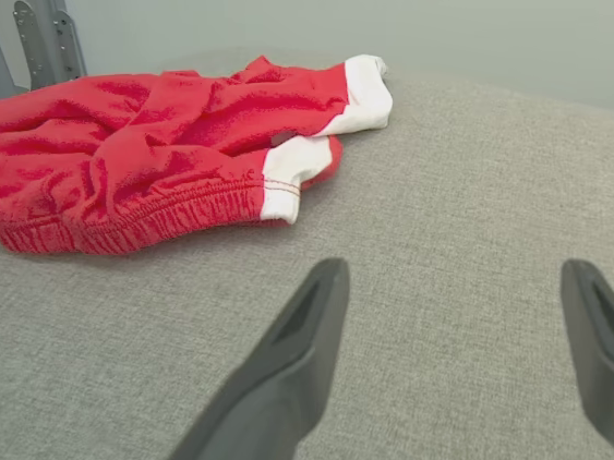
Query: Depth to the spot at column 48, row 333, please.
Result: 22.4 cm.
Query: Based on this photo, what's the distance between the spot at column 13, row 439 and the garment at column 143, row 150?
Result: 11.5 cm.
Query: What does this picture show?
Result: Two dark gripper fingers reach over a grey fabric-like surface, with a bunched red piece of clothing with white trim and an elastic waistband at the upper left and a metal bracket behind it.
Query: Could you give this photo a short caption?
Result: A crumpled red and white garment lies near a gripper's open fingers.
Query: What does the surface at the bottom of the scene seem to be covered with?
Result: It seems to be covered with a grey woven fabric.
